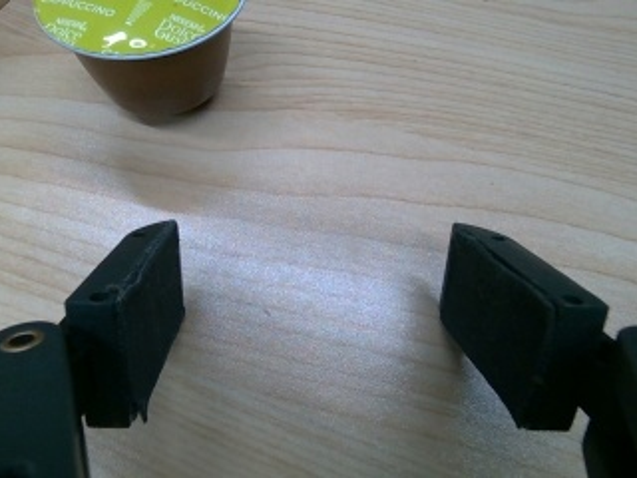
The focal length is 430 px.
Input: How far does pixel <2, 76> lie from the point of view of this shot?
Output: about 13.4 cm
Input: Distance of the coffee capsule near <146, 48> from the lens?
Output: about 9.5 cm
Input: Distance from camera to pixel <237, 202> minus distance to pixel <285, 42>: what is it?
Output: about -3.3 cm
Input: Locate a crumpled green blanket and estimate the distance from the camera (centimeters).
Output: not visible
